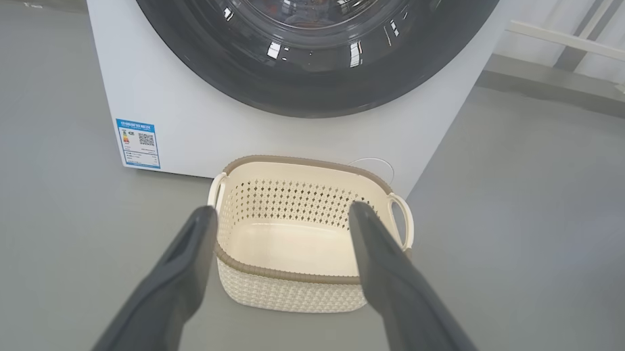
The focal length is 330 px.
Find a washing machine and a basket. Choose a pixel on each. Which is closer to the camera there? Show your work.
Washing machine: at (297, 32), depth ≈ 48.2 cm
Basket: at (282, 197), depth ≈ 58.8 cm
Comparison: 48.2 < 58.8
Answer: washing machine
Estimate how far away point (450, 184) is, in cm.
78.1
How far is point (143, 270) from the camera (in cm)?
49.3
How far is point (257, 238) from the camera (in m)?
0.577
